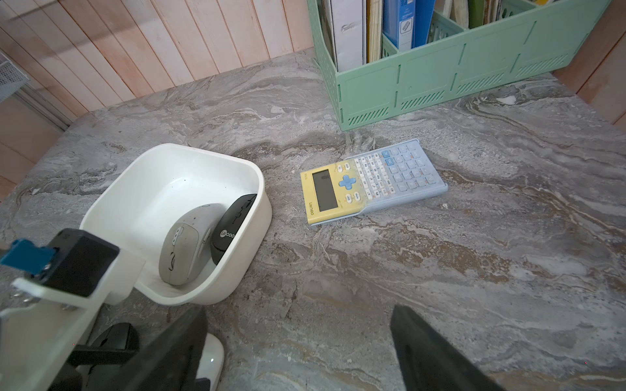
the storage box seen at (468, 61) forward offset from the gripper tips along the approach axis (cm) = 27.7
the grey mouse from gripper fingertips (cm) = 22.1
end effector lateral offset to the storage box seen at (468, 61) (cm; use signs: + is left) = -22.5
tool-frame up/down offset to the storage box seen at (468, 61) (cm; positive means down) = -10.4
